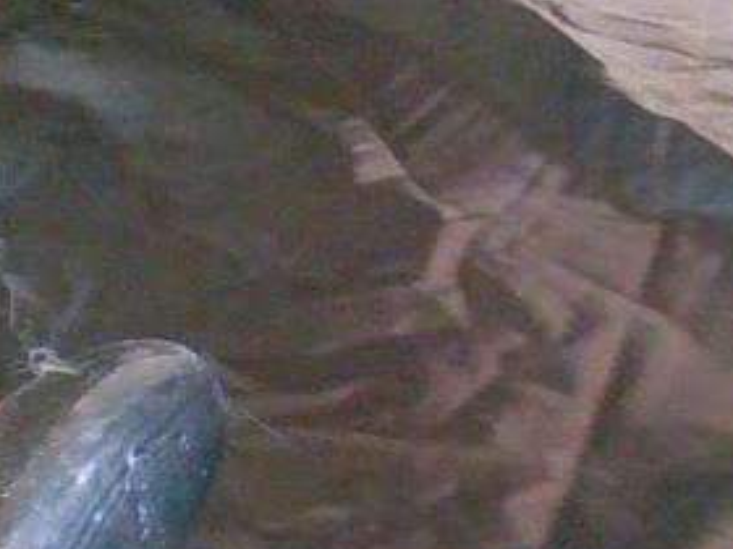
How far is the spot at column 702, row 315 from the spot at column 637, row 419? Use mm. 37 millimetres
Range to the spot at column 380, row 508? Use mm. 179 millimetres
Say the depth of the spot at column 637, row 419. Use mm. 187 millimetres
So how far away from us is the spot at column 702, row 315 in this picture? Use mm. 213 millimetres
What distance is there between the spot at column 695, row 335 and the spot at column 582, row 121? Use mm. 108 millimetres
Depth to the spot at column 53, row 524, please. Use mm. 68 millimetres
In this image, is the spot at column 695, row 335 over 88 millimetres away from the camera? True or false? True
